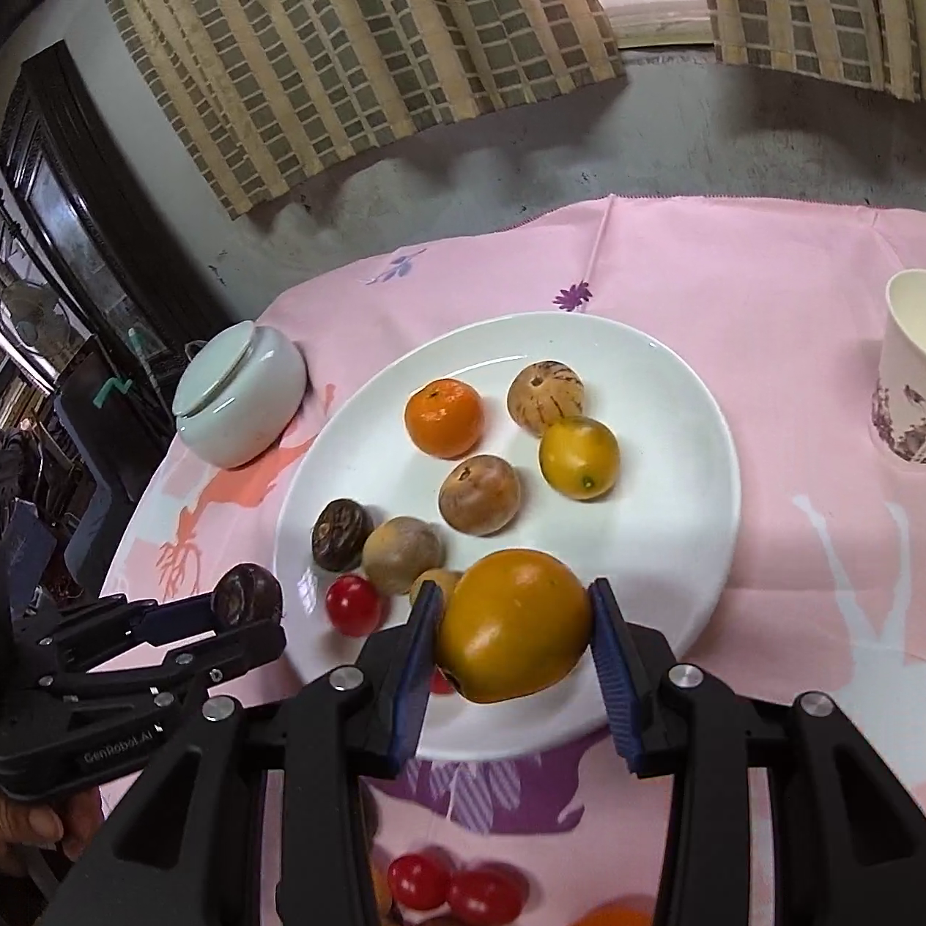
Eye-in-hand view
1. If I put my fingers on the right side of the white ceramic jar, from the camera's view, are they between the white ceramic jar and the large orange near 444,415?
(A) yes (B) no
A
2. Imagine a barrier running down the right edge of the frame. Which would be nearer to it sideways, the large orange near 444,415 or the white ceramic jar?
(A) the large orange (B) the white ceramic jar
A
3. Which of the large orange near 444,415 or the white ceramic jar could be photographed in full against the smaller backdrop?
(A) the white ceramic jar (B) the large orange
B
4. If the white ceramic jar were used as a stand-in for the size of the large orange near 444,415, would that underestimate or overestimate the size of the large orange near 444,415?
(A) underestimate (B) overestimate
B
